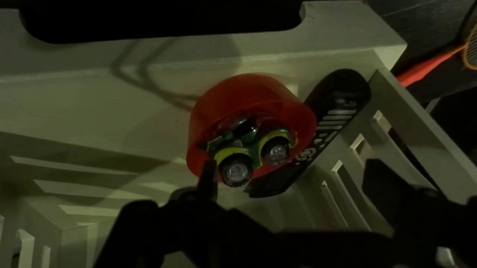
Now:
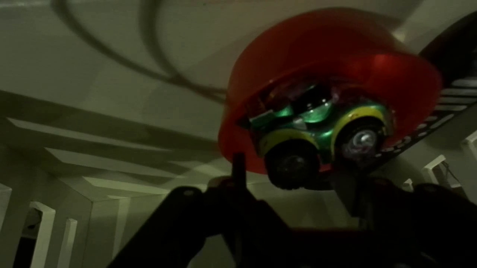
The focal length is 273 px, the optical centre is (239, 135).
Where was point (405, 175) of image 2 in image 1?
[321, 178]
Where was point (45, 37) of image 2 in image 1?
[63, 96]
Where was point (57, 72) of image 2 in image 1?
[64, 118]
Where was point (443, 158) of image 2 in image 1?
[341, 162]
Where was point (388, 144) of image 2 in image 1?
[293, 153]
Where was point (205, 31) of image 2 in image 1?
[174, 88]
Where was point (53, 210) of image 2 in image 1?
[33, 237]
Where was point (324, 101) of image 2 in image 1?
[252, 128]
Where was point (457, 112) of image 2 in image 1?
[337, 130]
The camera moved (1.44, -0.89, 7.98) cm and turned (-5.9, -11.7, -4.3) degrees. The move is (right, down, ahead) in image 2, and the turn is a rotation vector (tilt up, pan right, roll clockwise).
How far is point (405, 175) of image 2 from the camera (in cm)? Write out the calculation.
In image 1: (321, 178)
Lens distortion: small
Without the rotation = (321, 178) rotated by (5.9, 11.7, 4.3) degrees = (382, 161)
Disparity in x = 382 - 405 = -23 px
Pixels from centre = 382 - 239 = 143 px
Depth = (focal length * move right - pixels from centre * move ahead) / disparity = (273 * 1.44 - 143 * 7.98) / (-23) = (393.12 - 1141.14) / (-23) = -748.02 / (-23) = 32.5 cm
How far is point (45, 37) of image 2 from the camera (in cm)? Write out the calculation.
In image 1: (63, 96)
Lens distortion: small
Without the rotation = (63, 96) rotated by (5.9, 11.7, 4.3) degrees = (135, 62)
Disparity in x = 135 - 45 = 90 px
Pixels from centre = 135 - 239 = -104 px
Depth = (focal length * move right - pixels from centre * move ahead) / disparity = (273 * 1.44 - (-104) * 7.98) / 90 = (393.12 - (-829.92)) / 90 = 1223.04 / 90 = 13.6 cm
